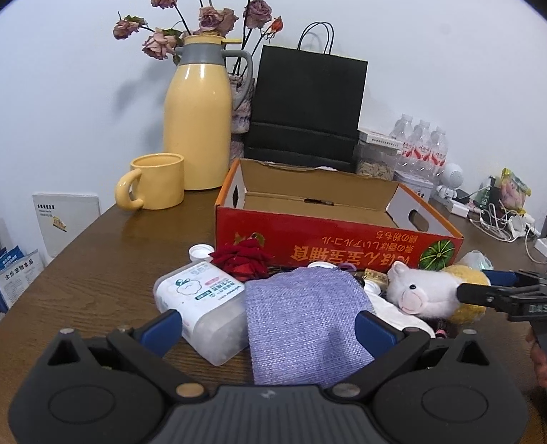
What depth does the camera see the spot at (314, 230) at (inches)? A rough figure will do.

11

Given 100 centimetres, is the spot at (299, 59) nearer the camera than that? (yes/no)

yes

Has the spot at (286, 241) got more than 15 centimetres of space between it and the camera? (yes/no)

yes

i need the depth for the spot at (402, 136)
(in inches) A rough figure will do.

26

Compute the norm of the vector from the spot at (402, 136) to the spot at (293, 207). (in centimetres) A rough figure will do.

44

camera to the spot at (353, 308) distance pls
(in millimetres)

188

